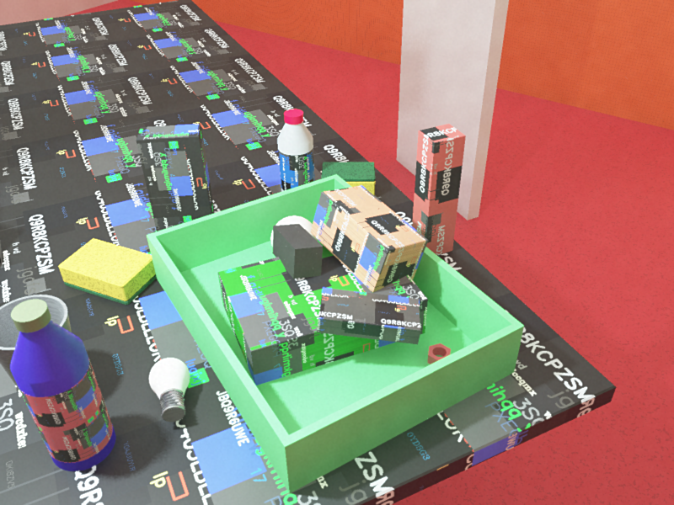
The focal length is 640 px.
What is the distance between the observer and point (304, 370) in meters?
0.759

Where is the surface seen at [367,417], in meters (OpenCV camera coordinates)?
(0.031, 0.164, 0.637)

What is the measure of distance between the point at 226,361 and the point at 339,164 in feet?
1.615

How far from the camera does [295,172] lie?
1031 millimetres

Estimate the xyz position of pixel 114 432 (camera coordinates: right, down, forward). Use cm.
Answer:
(-23.9, 19.3, 68.7)

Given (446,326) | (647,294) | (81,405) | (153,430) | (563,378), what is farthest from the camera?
(647,294)

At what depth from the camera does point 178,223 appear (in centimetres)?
95.5

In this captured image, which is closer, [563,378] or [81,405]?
[81,405]

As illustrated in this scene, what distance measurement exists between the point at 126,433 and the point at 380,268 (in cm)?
33.8

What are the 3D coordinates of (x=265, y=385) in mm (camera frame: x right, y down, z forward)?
(-82, 155, 741)

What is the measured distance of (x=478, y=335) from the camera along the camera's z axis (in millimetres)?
777

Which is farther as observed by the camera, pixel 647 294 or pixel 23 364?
pixel 647 294

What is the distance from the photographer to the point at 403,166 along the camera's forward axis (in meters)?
2.448

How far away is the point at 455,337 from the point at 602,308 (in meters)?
1.160

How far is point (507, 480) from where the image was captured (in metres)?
1.365

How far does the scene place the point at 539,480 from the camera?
136.3cm

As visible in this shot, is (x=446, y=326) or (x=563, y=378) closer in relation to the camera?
(x=563, y=378)

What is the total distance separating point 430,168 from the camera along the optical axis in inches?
33.25

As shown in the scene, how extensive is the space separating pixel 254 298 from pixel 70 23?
1.466 m

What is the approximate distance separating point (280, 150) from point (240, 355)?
1.234 feet

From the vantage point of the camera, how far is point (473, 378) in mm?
711

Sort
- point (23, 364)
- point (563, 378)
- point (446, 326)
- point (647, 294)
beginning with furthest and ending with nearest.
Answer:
point (647, 294)
point (446, 326)
point (563, 378)
point (23, 364)

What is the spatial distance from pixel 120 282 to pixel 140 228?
18.2 cm
